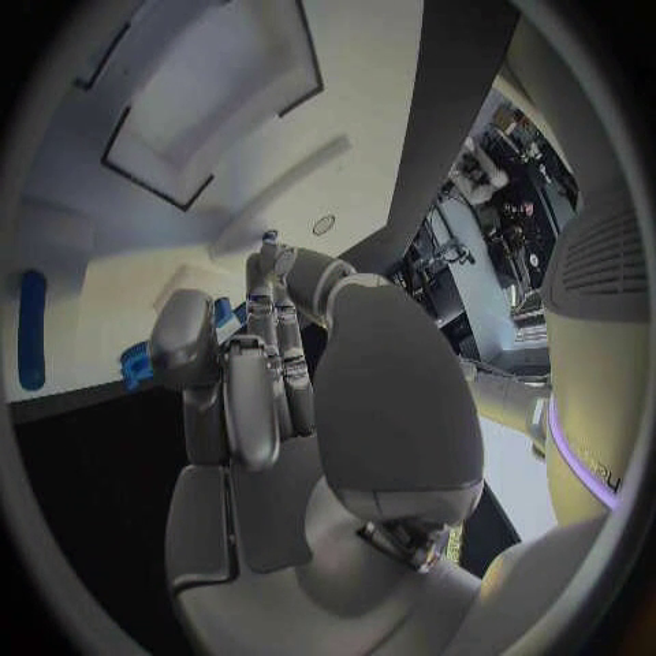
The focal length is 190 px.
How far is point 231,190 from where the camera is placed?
0.081 metres

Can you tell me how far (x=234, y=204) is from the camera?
0.090m

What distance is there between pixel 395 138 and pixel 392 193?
76mm

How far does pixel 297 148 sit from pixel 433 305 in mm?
1431

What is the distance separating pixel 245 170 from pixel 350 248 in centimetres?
19.6

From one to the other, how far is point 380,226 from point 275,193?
18.2 centimetres

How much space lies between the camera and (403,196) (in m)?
0.190

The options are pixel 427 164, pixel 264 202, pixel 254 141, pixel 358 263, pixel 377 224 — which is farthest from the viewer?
pixel 358 263

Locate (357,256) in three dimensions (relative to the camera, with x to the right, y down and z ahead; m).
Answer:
(0.057, -0.097, 0.304)

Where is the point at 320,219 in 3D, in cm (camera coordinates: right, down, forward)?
(-0.3, -7.3, 14.6)

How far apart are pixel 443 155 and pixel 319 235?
159 millimetres

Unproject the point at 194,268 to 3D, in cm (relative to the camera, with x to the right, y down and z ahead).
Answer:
(-9.4, -3.4, 11.1)

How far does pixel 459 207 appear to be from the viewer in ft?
6.948

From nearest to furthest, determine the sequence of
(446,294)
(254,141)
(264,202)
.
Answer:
(254,141) < (264,202) < (446,294)

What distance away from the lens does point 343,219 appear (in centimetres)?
16.9

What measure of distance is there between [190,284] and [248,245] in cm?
5.4

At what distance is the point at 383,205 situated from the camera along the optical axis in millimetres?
187

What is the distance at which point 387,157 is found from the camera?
0.387 ft

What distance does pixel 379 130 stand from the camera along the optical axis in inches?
3.56

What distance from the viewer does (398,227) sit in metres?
0.282

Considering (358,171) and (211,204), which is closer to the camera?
(211,204)

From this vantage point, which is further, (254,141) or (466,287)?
(466,287)

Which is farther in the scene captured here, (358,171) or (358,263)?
(358,263)
